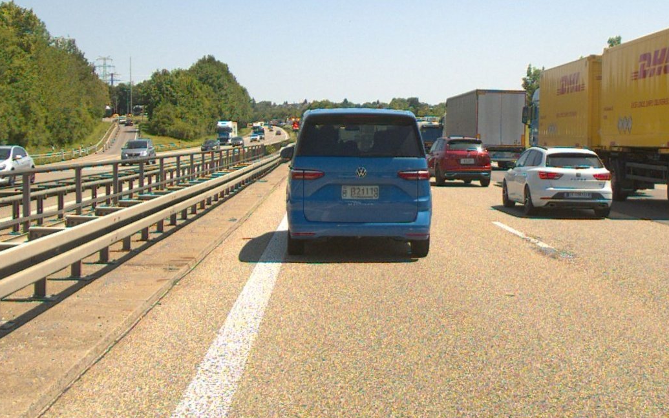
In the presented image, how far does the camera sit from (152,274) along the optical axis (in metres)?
11.1

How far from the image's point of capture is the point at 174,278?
424 inches

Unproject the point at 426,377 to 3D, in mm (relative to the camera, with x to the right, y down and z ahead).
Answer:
(591, 1025, 6763)

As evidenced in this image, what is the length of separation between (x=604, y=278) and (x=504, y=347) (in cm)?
409

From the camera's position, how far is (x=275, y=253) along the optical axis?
13.8 meters

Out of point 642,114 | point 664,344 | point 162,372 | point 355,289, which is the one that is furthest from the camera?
point 642,114

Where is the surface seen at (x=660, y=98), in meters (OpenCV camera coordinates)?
(7.57, -2.43, 23.98)

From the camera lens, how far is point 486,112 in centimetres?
5314

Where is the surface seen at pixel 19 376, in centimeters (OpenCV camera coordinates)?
(-188, 95, 634)

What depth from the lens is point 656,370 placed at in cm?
695

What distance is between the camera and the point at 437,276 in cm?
1162

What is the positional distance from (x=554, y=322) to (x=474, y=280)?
256 centimetres

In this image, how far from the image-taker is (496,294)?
33.5 ft

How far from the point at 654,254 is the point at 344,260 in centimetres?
433

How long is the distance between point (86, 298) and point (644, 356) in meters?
4.82

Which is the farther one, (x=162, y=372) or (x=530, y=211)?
(x=530, y=211)

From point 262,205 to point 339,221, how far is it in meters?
10.7

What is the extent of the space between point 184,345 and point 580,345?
2915 millimetres

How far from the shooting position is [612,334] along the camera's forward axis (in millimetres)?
8192

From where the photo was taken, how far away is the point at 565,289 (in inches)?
419

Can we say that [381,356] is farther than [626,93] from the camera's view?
No

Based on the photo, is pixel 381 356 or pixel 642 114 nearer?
pixel 381 356

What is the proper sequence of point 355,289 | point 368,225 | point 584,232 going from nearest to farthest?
point 355,289
point 368,225
point 584,232
